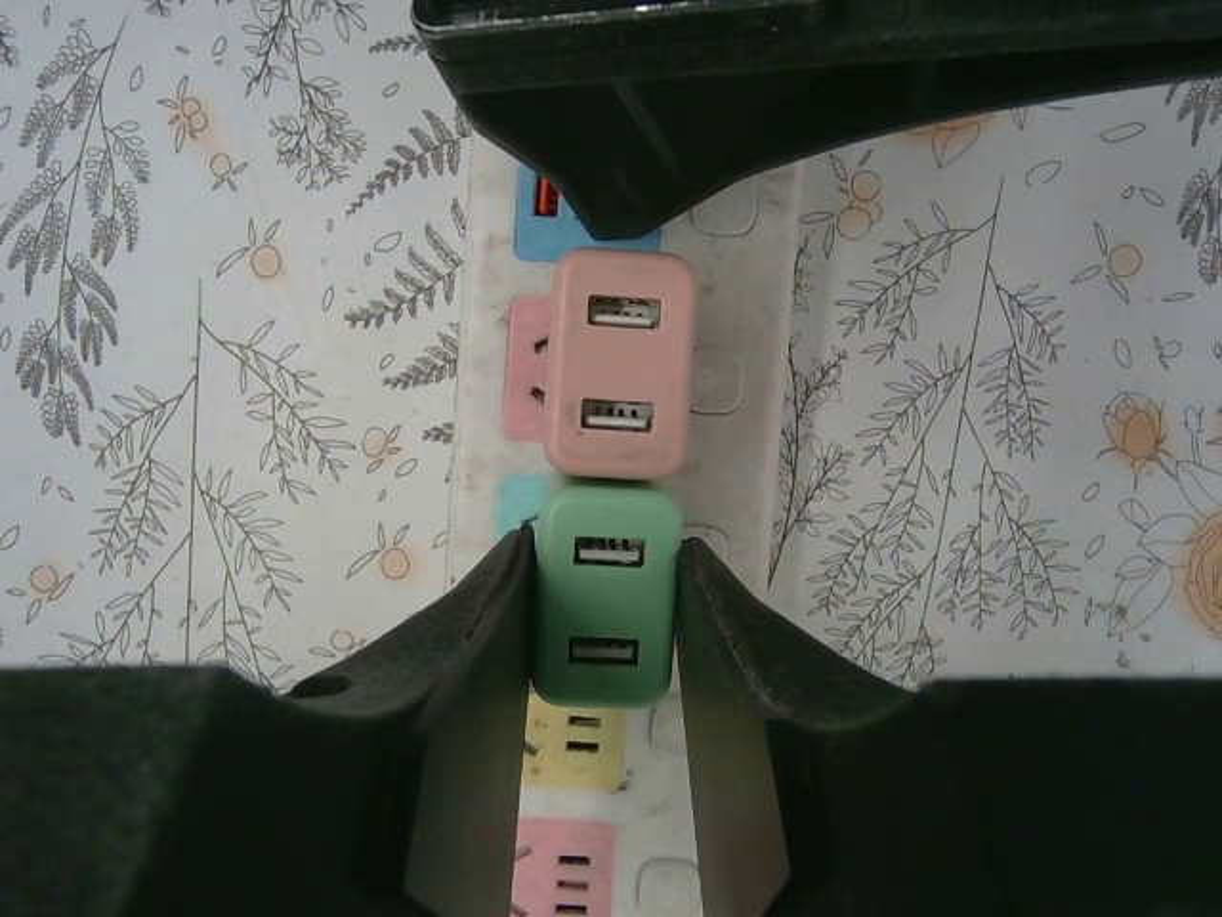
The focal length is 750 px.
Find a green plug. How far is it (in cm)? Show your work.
Position in the image: (608, 539)
Edges: (605, 706), (611, 484)
Size in the image = sqrt((611 - 605)^2 + (706 - 484)^2) = 222 px
Actual size ≈ 4.0 cm
Depth = focal length * actual size / size in the image = 750 * 4.0 / 222 = 13.5 cm
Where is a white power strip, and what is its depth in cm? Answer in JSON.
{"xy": [736, 239], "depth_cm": 17.5}
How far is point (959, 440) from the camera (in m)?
0.211
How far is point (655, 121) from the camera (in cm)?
12.4
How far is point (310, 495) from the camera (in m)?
0.206
